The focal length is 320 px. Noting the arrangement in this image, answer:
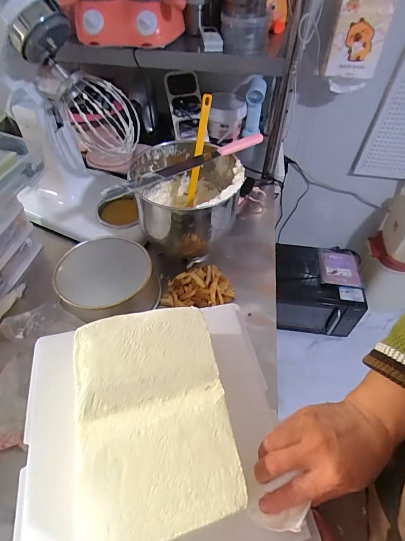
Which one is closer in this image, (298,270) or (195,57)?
(195,57)

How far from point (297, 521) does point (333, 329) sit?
113.2 cm

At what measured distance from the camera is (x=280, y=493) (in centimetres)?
32.8

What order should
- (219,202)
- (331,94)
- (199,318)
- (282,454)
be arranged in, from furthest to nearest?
(331,94)
(219,202)
(199,318)
(282,454)

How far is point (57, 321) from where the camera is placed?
585mm

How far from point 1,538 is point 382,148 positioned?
1304 mm

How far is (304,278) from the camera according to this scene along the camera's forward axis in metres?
1.317

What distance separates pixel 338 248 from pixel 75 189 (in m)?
1.066

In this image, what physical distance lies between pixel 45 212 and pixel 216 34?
1.877ft

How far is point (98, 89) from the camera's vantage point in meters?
0.614

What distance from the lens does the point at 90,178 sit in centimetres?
82.2

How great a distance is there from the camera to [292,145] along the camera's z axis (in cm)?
112.6

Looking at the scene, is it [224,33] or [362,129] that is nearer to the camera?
[224,33]

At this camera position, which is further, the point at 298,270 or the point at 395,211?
the point at 298,270

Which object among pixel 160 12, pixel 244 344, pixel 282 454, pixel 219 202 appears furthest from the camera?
pixel 160 12

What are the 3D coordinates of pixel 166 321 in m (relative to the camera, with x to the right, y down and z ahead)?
(-0.044, 0.062, 0.395)

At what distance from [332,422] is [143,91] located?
92.6 centimetres

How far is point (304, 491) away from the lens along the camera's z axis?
308 millimetres

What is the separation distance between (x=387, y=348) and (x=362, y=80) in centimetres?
82.2

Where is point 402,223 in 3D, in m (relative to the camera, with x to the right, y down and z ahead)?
(0.733, -0.173, 1.191)

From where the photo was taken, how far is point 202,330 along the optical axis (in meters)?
0.389

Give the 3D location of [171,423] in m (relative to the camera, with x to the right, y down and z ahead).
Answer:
(-0.031, 0.153, 0.325)

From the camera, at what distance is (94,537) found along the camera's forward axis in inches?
10.57
